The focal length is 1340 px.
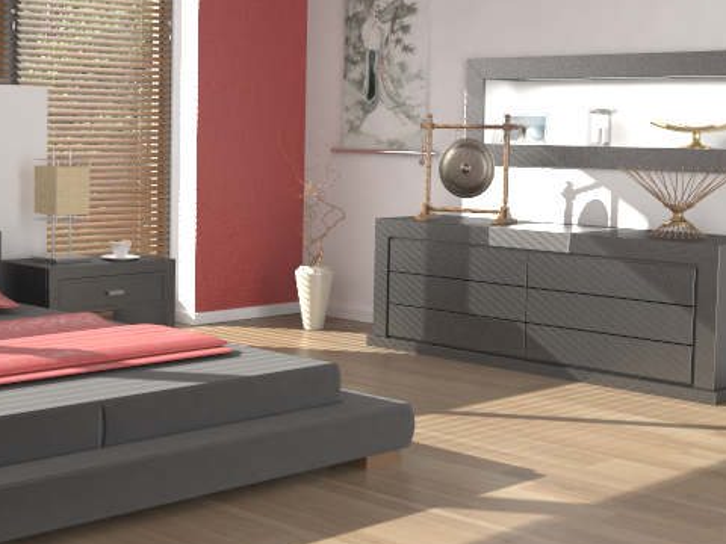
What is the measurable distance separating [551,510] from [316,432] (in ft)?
2.22

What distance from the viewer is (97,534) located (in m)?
3.35

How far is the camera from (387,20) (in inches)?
273

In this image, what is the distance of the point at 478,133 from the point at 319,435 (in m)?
3.03

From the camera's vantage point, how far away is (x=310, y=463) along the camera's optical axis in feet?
12.7

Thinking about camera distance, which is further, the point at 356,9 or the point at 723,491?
the point at 356,9

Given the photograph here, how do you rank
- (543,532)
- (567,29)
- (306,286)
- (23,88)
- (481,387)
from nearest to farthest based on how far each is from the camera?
(543,532)
(481,387)
(23,88)
(567,29)
(306,286)

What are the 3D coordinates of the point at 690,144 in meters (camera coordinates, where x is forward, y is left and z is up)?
(6.02, -1.41, 0.56)

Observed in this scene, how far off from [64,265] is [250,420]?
2.09m

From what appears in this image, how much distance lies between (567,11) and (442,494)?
3.09 meters

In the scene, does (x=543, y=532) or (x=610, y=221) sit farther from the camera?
(x=610, y=221)

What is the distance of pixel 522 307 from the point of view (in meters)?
5.85

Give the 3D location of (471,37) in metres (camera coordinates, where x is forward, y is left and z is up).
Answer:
(6.61, -0.52, 1.15)

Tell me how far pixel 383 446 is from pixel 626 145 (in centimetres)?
279

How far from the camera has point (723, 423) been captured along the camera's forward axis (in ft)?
16.3

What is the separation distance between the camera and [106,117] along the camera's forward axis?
6.65m

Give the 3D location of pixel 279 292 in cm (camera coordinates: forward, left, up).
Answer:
(735, 46, -11)

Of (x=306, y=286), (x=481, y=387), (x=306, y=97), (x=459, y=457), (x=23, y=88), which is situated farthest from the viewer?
(x=306, y=97)

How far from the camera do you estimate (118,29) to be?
658cm

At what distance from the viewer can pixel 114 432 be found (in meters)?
3.51

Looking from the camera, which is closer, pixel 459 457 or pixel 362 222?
pixel 459 457

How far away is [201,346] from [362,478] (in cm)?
65

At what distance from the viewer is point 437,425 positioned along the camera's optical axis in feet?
15.6
